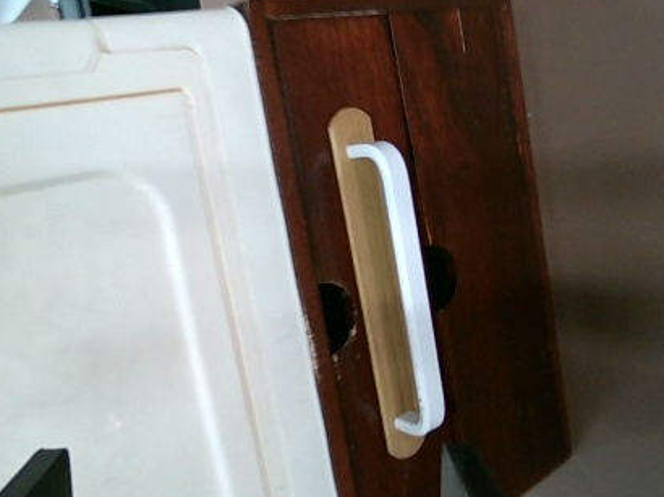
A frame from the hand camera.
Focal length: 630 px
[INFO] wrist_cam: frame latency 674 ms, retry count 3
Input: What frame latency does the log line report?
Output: 674 ms
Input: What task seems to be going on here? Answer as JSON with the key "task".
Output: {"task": "possibly reaching for the handle to grip or pull it"}
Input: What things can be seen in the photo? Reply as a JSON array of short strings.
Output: ["white plastic lid or panel", "dark reddish-brown wooden furniture", "white handle", "light wooden strip", "dark gripper tips"]
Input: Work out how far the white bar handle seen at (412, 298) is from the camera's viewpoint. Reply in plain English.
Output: I'd say 335 mm.
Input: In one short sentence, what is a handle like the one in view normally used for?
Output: It is normally gripped to pull something open or move it.
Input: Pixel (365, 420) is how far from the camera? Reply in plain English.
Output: About 368 mm.
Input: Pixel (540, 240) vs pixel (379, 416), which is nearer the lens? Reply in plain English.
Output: Pixel (379, 416) is the nearer one.
